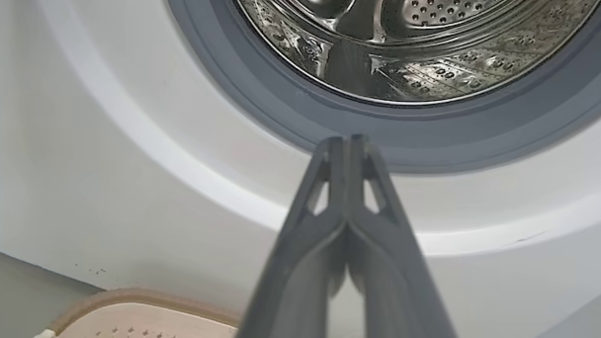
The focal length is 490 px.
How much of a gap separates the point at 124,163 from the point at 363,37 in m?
0.432

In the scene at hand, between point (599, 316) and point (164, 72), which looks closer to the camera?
point (164, 72)

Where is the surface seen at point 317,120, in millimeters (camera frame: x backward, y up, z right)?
(-387, 39, 13)

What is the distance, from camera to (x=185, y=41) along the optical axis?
35.2cm

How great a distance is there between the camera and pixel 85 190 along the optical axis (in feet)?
1.470

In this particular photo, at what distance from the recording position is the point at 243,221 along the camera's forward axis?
1.435 ft

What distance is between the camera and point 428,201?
415 millimetres

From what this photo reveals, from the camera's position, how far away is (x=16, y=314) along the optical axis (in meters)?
0.536

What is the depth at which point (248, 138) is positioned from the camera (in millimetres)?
403

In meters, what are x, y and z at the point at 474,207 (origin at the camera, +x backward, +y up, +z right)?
(-0.411, -0.033, 0.149)

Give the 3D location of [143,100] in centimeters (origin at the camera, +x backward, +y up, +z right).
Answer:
(-39.4, 5.4, -12.2)

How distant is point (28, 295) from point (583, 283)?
0.551m

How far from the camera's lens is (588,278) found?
422 mm

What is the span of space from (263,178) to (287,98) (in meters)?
0.079

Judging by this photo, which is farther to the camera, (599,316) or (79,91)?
(599,316)

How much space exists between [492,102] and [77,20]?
323 mm

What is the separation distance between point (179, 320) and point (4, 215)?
199 mm

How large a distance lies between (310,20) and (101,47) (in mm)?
413

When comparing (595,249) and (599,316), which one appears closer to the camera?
(595,249)

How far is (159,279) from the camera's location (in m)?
0.523

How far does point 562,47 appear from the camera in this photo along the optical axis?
1.179 ft
